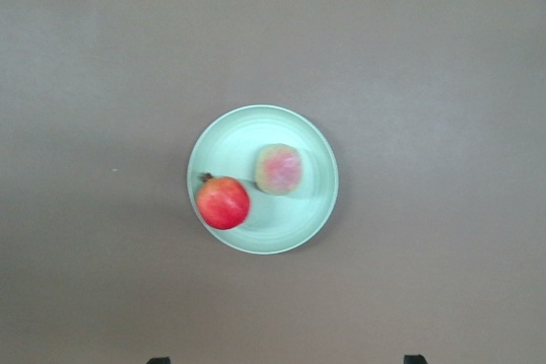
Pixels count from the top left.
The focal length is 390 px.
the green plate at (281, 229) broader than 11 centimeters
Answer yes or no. Yes
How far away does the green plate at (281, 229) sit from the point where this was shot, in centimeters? 62.6 centimeters
